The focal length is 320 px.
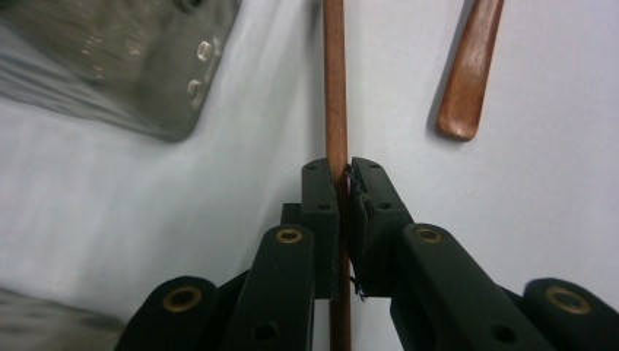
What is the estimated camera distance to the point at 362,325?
10.3 cm

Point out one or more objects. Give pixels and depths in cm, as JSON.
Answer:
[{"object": "wooden spoon", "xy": [469, 75], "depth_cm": 12.6}, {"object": "brown wooden chopstick", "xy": [336, 103], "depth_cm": 10.3}]

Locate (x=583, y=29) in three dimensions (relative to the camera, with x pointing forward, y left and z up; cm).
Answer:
(13.7, -11.9, 6.4)

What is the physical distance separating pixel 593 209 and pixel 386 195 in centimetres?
9.7

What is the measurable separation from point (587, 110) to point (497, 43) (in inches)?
1.79

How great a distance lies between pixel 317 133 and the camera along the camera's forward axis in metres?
0.13

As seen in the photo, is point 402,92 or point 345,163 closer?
point 345,163

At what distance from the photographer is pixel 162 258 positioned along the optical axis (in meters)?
0.12

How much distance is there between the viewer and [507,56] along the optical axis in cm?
13.4

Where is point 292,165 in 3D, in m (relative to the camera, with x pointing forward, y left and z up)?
(0.125, 0.007, 0.004)

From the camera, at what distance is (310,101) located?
0.13 meters

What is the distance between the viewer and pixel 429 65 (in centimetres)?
13.4

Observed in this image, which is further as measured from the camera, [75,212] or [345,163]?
[75,212]

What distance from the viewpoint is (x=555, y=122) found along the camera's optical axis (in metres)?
0.13

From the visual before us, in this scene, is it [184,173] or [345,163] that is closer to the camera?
[345,163]

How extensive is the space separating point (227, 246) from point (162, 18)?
0.254 ft

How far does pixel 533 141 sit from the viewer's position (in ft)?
0.41

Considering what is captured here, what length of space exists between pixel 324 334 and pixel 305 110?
8.3 cm
